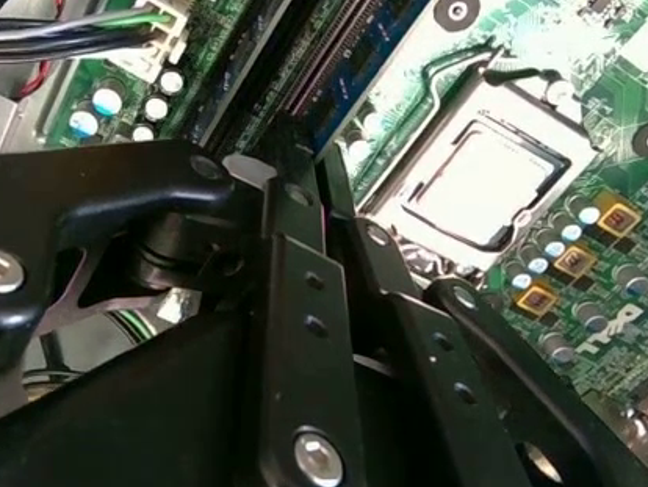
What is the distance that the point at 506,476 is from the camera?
0.080 metres

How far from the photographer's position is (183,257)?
0.363ft

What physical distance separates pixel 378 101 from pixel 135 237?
0.296ft

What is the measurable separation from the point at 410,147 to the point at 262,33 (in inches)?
2.41

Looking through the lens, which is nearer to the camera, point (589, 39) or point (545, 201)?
point (589, 39)

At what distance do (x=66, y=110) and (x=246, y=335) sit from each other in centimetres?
11.1

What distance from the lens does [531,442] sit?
11.1cm

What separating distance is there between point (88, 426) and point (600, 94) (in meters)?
0.167

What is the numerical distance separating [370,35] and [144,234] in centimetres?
8.3

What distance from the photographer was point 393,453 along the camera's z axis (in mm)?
84

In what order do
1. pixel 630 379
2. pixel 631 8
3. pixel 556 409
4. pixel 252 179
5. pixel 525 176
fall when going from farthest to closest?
pixel 630 379 → pixel 525 176 → pixel 631 8 → pixel 252 179 → pixel 556 409

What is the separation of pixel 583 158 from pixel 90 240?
5.80 inches

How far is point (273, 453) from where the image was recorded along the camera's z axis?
0.065 m

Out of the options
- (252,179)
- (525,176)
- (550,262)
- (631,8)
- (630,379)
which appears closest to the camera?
(252,179)

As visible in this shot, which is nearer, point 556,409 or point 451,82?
point 556,409

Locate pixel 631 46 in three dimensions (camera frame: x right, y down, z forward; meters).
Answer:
(0.083, -0.053, 0.173)

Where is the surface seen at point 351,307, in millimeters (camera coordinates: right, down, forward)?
(5, 12, 117)

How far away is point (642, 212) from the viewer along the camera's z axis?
8.15 inches

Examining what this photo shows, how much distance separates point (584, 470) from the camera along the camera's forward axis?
0.101 metres

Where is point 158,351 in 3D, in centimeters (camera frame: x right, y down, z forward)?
(-2.1, 1.4, 7.8)

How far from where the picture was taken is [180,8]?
13.4 cm

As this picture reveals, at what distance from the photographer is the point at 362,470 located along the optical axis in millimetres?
70

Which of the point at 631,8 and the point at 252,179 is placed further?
the point at 631,8
